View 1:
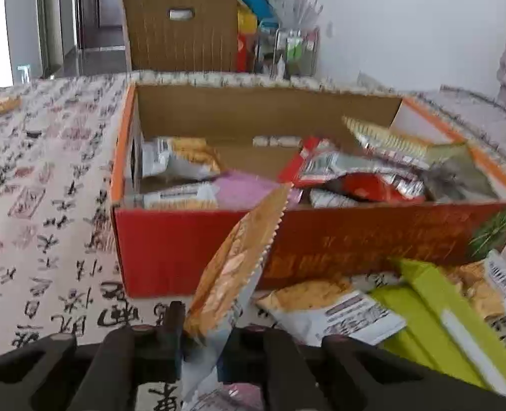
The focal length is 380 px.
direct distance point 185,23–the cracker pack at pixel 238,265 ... 116.0cm
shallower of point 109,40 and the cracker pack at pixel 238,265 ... the cracker pack at pixel 238,265
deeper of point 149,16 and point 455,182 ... point 149,16
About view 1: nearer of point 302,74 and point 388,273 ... point 388,273
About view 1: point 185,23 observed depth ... 108.0cm
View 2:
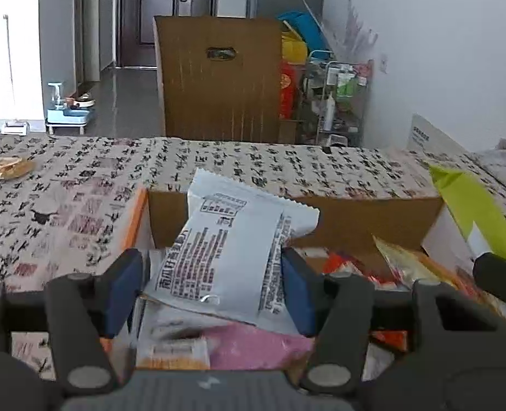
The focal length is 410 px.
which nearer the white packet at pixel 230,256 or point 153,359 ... the white packet at pixel 230,256
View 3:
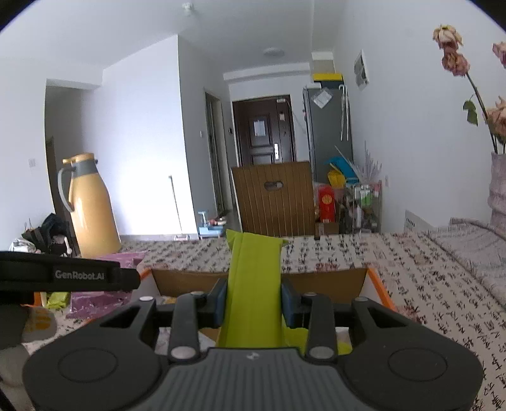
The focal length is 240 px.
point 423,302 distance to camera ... 27.7cm
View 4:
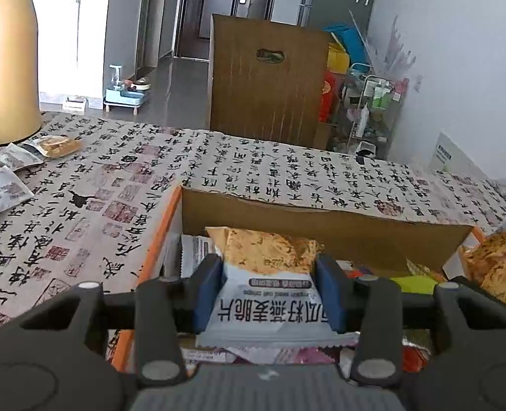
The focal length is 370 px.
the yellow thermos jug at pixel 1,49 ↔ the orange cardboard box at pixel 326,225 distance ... 50.8cm
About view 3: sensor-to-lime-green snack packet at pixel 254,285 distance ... 12.1cm
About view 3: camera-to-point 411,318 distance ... 25.4cm
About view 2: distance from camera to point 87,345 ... 6.9cm
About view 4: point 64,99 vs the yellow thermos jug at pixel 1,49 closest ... the yellow thermos jug at pixel 1,49
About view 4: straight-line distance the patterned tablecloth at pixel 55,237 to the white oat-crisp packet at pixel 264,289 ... 30.1cm
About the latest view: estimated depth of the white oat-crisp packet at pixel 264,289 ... 13.5cm
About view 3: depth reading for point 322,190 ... 181.1cm
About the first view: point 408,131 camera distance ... 42.1cm
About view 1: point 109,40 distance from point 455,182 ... 465.9cm
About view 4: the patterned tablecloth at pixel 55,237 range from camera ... 34.9cm
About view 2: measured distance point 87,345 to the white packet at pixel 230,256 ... 8.0cm
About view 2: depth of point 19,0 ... 208.2cm
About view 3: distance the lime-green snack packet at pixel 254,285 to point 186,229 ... 288.9cm
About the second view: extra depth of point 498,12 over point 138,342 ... 71.3cm
